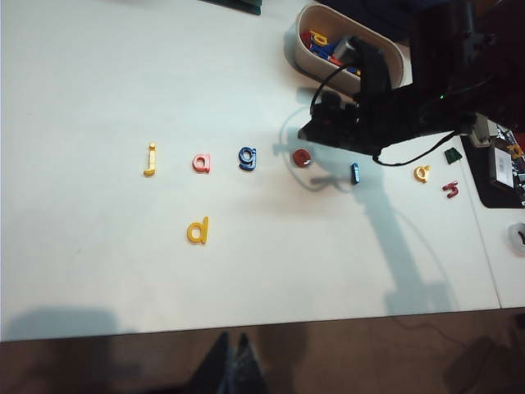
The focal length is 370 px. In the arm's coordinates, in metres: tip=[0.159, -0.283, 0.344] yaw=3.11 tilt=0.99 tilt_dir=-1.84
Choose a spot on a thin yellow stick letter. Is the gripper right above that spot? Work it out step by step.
Thin yellow stick letter: pixel (150, 159)
Spot straight below the gripper: (128, 370)
Gap right in the picture ~ -0.031 m (measured in the arm's xy plane; from this camera angle, the point appears right of the landing spot)
Gap up in the picture ~ 0.223 m
Picture right, in the arm's axes = (cos(yaw), sin(yaw)) = (cos(3.11), sin(3.11)) = (-1.000, 0.032)
Picture up, in the arm's axes = (-sin(yaw), cos(yaw)) = (-0.032, -1.000)
Move = gap right * picture right + gap up * picture up = -0.031 * (-1.000, 0.032) + 0.223 * (-0.032, -1.000) = (0.024, -0.224) m
New position = tip + move = (0.159, -0.283) + (0.024, -0.224) = (0.183, -0.507) m
Distance to move = sqrt(0.024**2 + (-0.224)**2) = 0.225 m
Lined up (within 0.02 m)? 0.225 >= 0.02, so no
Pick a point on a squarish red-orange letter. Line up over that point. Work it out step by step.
Squarish red-orange letter: pixel (202, 163)
Spot straight below the gripper: (128, 370)
Gap right in the picture ~ 0.030 m
Gap up in the picture ~ 0.232 m
Picture right, in the arm's axes = (cos(yaw), sin(yaw)) = (cos(3.11), sin(3.11)) = (-1.000, 0.032)
Picture up, in the arm's axes = (-sin(yaw), cos(yaw)) = (-0.032, -1.000)
Move = gap right * picture right + gap up * picture up = 0.030 * (-1.000, 0.032) + 0.232 * (-0.032, -1.000) = (-0.037, -0.231) m
New position = tip + move = (0.159, -0.283) + (-0.037, -0.231) = (0.122, -0.514) m
Distance to move = sqrt((-0.037)**2 + (-0.231)**2) = 0.234 m
Lined up before the move (within 0.02 m)? 0.234 >= 0.02, so no
